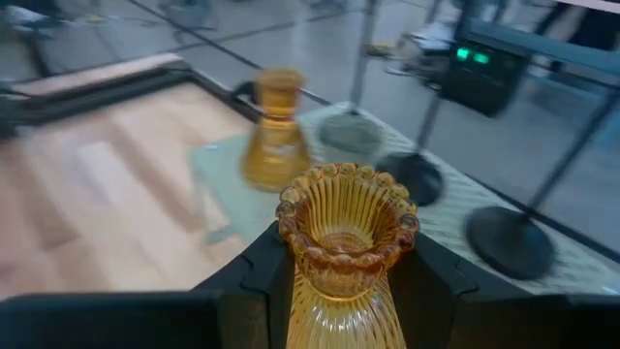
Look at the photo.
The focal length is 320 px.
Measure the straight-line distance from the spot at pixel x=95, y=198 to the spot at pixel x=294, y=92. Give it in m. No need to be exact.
About 0.35 m apart.
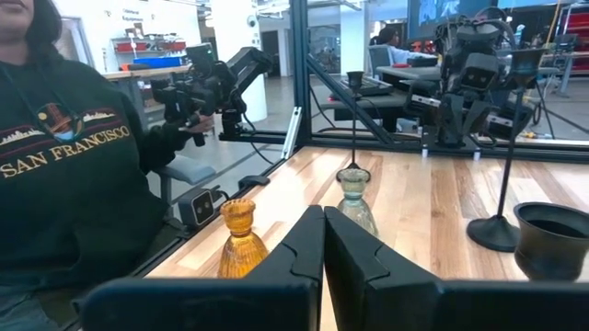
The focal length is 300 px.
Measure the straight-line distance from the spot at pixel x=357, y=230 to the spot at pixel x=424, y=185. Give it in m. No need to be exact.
About 0.52 m apart.
